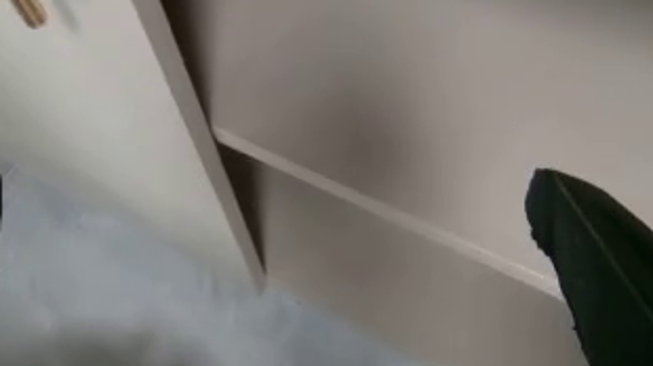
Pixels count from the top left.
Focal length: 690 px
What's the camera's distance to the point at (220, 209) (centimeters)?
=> 52.0cm.
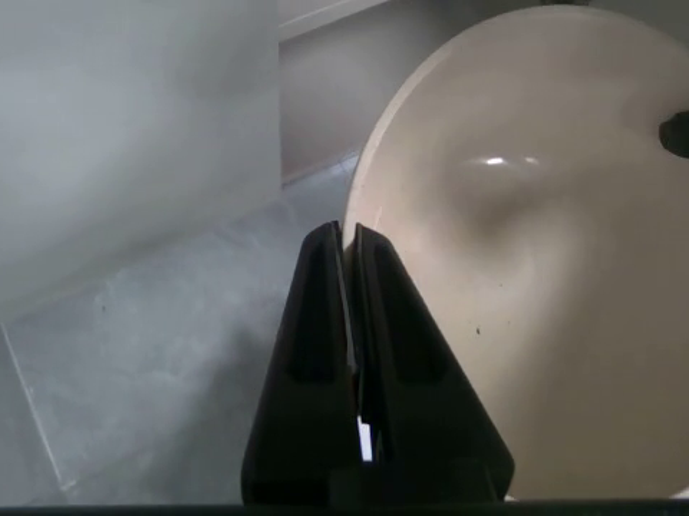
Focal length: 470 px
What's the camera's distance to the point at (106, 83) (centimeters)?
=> 22.8cm.
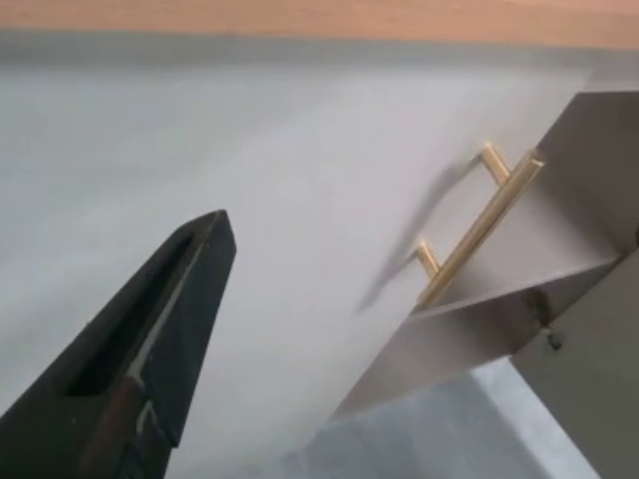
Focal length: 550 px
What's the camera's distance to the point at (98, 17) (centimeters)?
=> 11.6cm.
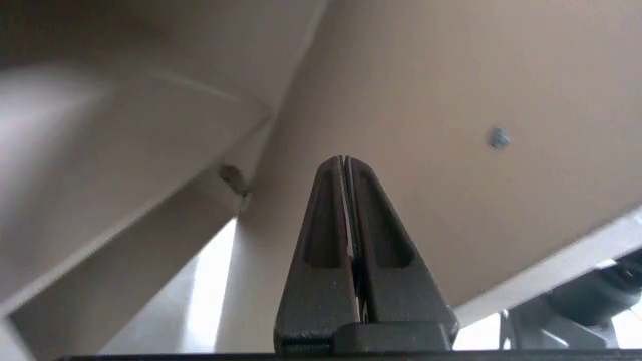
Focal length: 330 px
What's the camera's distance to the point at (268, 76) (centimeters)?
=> 45.6cm.
